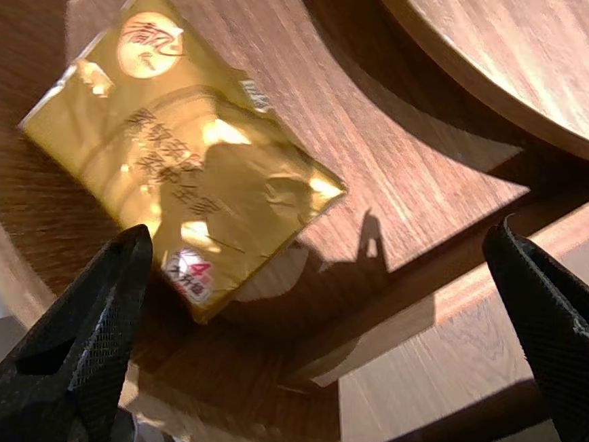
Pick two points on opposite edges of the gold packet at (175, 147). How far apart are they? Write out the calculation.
Actual size ≈ 12.9 cm
Edges: (86, 49), (273, 254)
Size in pixels = √((273 - 86)² + (254 - 49)²) = 277 px
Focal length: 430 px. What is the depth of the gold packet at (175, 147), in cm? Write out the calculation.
Depth = focal length · actual size / size in pixels = 430 · 12.9 / 277 = 20.0 cm
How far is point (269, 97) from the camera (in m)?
0.252
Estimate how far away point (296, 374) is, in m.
0.224
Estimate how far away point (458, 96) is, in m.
0.239
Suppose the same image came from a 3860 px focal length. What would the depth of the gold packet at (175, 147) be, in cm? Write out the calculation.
Depth = focal length · actual size / size in pixels = 3860 · 12.9 / 277 = 179.8 cm
